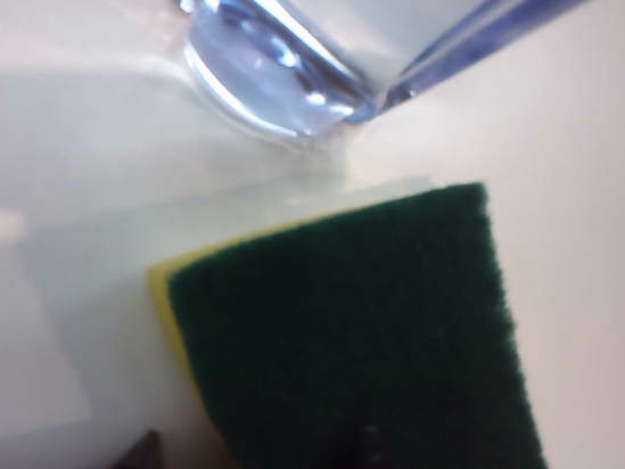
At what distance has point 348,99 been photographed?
5.02 inches

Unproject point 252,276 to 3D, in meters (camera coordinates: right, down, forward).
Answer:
(-0.011, 0.008, 0.097)

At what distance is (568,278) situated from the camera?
0.160 meters

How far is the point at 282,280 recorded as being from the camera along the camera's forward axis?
0.098 metres

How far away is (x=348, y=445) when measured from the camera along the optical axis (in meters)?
0.100

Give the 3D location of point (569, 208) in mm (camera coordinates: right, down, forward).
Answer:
(80, -8, 162)

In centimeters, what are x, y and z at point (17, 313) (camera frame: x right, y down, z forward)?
(-5.8, 1.6, 10.1)

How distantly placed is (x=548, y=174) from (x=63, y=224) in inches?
5.34

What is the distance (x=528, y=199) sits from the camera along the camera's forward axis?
0.156 m

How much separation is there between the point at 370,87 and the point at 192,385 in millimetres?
85

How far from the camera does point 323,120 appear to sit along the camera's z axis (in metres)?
0.129

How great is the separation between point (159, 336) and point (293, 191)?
4.6 centimetres

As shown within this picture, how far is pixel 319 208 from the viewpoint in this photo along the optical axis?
0.423 ft

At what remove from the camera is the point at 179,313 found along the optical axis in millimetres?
93

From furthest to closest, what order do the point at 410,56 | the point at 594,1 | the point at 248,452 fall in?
1. the point at 594,1
2. the point at 410,56
3. the point at 248,452

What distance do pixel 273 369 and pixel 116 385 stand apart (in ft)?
0.117

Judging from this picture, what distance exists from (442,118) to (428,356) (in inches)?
2.74

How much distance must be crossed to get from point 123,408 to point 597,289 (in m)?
0.142

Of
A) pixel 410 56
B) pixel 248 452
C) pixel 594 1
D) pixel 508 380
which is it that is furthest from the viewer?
pixel 594 1

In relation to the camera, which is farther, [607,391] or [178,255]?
[607,391]

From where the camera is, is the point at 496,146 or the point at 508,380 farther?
the point at 496,146

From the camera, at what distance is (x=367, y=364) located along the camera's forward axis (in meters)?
0.104
